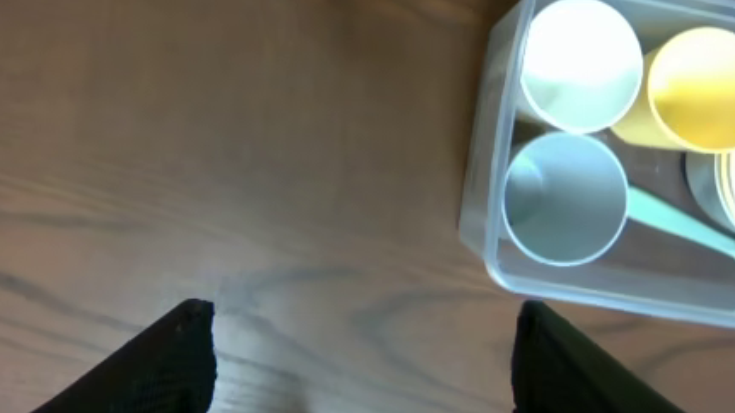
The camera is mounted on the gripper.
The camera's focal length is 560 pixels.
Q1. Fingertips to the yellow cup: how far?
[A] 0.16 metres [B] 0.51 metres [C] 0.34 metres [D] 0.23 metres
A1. [C]

